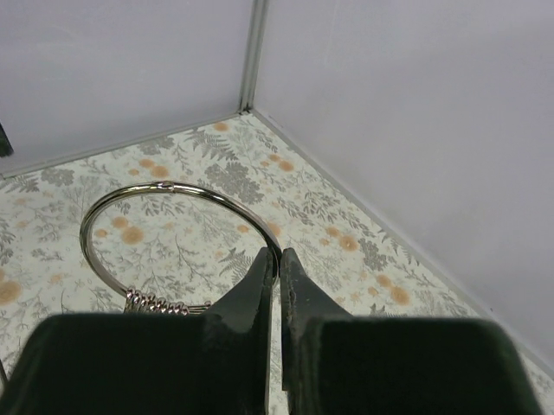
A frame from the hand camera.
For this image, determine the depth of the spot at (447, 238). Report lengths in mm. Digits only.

707

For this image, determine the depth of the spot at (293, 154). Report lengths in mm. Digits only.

901

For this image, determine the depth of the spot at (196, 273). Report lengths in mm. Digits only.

604

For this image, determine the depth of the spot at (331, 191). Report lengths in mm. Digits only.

832

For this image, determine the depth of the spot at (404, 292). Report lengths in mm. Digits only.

675

